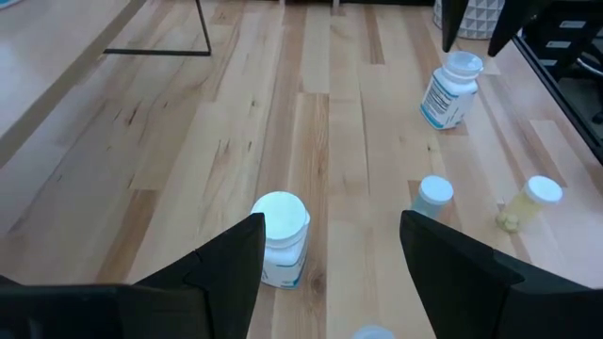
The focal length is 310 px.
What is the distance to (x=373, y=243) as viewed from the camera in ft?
0.953

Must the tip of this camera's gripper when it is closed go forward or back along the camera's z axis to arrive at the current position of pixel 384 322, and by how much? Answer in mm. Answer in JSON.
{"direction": "forward", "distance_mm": 138}

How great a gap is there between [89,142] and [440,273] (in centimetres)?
41.8

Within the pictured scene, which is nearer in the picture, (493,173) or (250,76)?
(493,173)

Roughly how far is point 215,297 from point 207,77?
1.448 feet

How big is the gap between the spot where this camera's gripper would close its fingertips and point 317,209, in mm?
204

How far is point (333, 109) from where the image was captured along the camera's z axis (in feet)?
1.344

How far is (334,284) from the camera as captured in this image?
26.6 cm

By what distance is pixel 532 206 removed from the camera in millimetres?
266

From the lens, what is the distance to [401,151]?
1.199 ft

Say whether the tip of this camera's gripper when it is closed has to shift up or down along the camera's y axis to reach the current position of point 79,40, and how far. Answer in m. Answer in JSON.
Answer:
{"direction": "up", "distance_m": 0.121}

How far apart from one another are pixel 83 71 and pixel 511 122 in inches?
18.53

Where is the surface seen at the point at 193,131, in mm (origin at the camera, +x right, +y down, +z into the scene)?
(-139, -52, 381)

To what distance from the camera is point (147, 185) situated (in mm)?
329

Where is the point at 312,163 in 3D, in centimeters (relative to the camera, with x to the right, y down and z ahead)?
(0.9, -1.1, 35.1)

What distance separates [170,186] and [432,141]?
1.022 ft

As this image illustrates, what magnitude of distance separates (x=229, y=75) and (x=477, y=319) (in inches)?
17.87

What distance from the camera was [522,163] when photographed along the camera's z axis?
355 millimetres

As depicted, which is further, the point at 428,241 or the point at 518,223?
the point at 518,223

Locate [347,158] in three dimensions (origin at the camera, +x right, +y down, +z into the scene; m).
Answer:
(0.050, -0.017, 0.357)

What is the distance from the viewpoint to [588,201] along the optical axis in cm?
32.3

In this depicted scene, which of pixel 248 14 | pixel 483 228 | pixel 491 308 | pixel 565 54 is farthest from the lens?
pixel 565 54

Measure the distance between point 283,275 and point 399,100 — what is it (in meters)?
0.300

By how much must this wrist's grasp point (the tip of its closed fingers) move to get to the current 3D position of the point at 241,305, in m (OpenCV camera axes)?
(-0.026, 0.015, -0.031)

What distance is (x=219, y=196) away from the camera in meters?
0.321

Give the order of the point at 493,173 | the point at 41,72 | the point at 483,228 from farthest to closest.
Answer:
the point at 493,173, the point at 483,228, the point at 41,72

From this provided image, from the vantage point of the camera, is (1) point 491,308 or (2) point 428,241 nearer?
(1) point 491,308
